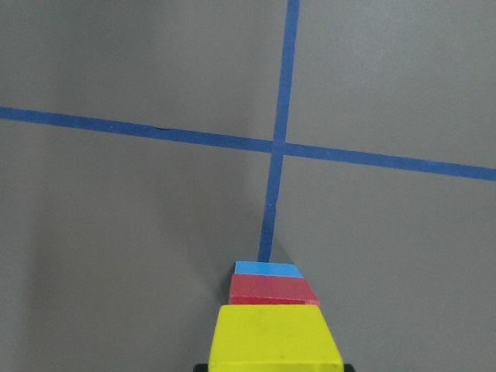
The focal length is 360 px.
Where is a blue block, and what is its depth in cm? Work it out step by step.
Pixel: (273, 269)
Endpoints: (235, 266), (298, 271)
Size in the image = √((298 - 235)² + (271 - 266)²) = 63 px
True size ≈ 4.9 cm
Depth = focal length × true size / size in the image = 360 × 4.9 / 63 = 28.0 cm
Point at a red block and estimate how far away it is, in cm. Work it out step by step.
Pixel: (250, 290)
Endpoints: (230, 289), (312, 290)
Size in the image = √((312 - 230)² + (290 - 289)²) = 82 px
True size ≈ 5.2 cm
Depth = focal length × true size / size in the image = 360 × 5.2 / 82 = 22.8 cm
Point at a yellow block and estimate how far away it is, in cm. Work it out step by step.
Pixel: (257, 337)
Endpoints: (213, 338), (332, 338)
Size in the image = 332 - 213 = 119 px
True size ≈ 5.3 cm
Depth = focal length × true size / size in the image = 360 × 5.3 / 119 = 16.0 cm
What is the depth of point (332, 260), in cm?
29.6
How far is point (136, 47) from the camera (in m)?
0.293
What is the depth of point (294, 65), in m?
0.295
